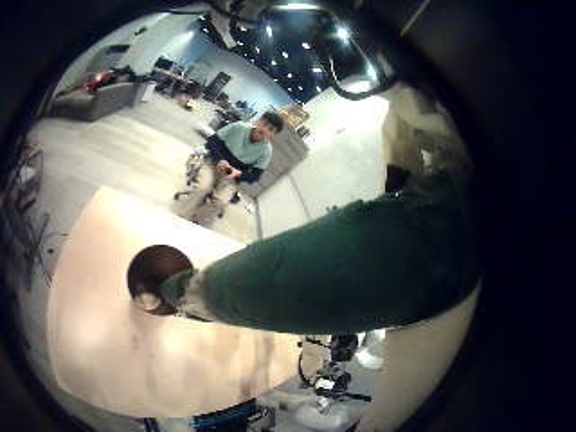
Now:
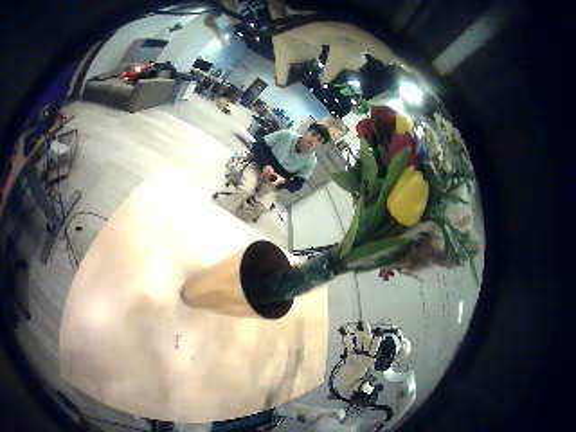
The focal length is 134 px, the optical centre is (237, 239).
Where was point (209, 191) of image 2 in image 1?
[171, 192]
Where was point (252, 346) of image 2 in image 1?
[212, 340]
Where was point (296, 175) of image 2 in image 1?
[253, 166]
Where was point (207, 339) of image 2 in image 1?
[163, 337]
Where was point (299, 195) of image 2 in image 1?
[263, 184]
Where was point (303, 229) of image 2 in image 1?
[270, 218]
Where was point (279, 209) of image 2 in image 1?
[246, 201]
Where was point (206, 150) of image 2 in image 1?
[165, 150]
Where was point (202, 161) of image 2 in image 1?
[162, 162]
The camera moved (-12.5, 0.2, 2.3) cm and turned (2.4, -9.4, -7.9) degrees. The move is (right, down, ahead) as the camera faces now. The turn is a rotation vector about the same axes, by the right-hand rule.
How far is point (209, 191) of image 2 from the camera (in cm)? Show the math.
Same point in image 1: (171, 192)
Lens distortion: too large to triangulate
Depth by eye ~ 154.0 cm
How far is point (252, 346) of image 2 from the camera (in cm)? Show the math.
Same point in image 1: (212, 340)
Lens distortion: too large to triangulate
Depth by eye ~ 37.7 cm
